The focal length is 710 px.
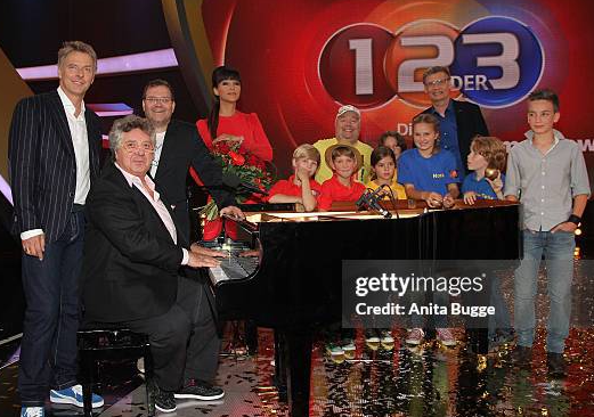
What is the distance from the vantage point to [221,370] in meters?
4.10

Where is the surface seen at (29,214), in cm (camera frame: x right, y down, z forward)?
(-118, 3, 313)

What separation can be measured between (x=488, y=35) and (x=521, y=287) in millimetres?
4811

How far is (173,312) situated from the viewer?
3212 millimetres

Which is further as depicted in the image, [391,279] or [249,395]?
[249,395]

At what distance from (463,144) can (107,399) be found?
116 inches

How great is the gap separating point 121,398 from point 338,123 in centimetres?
224

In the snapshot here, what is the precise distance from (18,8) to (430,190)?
654cm

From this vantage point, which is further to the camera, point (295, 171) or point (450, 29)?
point (450, 29)

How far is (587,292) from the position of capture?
638cm

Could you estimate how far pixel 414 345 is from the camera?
4523 mm

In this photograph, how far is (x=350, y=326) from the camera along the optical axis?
115 inches

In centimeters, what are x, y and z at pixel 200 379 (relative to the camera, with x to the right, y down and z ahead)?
(-50, 89, 368)

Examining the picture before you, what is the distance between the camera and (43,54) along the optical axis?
8.66 meters

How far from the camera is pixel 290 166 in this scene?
27.6 ft

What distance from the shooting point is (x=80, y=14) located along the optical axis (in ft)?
28.2

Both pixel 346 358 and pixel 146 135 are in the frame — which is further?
pixel 346 358

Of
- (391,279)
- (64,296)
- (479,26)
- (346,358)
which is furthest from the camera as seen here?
(479,26)

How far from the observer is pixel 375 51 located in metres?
8.32

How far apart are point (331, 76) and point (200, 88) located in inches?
60.3

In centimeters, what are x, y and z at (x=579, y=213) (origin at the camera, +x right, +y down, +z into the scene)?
(157, 3, 400)

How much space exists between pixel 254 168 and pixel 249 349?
48.9 inches

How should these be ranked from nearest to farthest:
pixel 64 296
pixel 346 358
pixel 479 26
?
pixel 64 296 → pixel 346 358 → pixel 479 26
